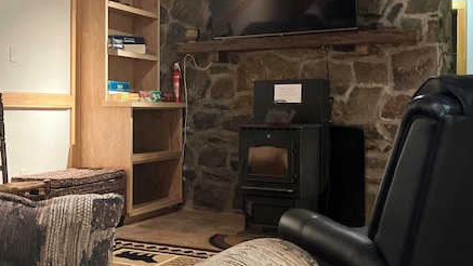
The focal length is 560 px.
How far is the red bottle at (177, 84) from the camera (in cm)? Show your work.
Opposite edges: (176, 61), (176, 102)
Physical size ≈ 35.7 cm
Apparent size = 102 − 61 = 41 px
Distance = focal length × physical size ÷ apparent size = 560 × 35.7 ÷ 41 = 487.6 cm
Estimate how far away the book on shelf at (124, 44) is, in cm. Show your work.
Opposite edges: (107, 40), (146, 46)
Physical size ≈ 33.4 cm
Apparent size = √((146 − 107)² + (46 − 40)²) = 39 px
Distance = focal length × physical size ÷ apparent size = 560 × 33.4 ÷ 39 = 479.6 cm
